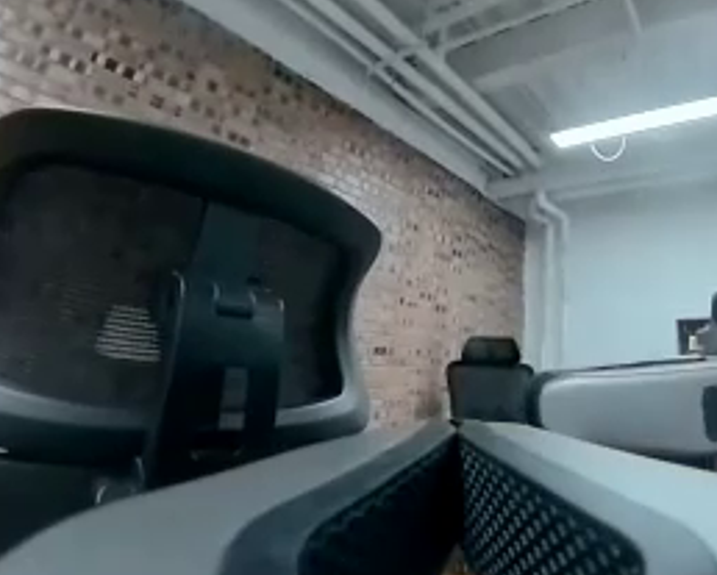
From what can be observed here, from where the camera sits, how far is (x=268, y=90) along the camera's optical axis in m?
1.830

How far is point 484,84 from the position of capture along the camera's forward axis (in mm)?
2109

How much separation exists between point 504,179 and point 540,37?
1.402 meters

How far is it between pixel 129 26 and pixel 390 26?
1.112m

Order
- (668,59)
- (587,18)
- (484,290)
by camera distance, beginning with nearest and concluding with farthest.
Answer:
(587,18)
(668,59)
(484,290)

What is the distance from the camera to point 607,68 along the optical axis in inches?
82.61

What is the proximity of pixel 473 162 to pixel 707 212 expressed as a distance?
1.871m

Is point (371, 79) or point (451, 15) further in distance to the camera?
point (371, 79)

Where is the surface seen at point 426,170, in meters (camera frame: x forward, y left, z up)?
(2.648, -0.434, 0.765)

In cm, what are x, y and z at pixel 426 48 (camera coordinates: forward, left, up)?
(182.0, -29.8, 116.9)

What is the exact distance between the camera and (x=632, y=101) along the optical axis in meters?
2.351

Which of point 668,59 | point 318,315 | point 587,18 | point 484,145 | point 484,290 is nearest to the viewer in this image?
point 318,315

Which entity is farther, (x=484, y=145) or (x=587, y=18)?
(x=484, y=145)

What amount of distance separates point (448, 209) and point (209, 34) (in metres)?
1.856

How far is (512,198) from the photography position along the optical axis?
3.132 m

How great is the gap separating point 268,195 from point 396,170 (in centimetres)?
231.1

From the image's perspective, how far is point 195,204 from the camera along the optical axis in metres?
0.242

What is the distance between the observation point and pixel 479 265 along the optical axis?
10.144 feet

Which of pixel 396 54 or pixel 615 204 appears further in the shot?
pixel 615 204

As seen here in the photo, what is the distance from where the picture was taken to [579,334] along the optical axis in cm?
301.0

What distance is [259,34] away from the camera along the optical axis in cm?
176.4

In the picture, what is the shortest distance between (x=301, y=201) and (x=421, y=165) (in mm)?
2496

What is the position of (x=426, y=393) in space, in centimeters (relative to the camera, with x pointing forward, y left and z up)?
(262.3, -41.2, -67.3)
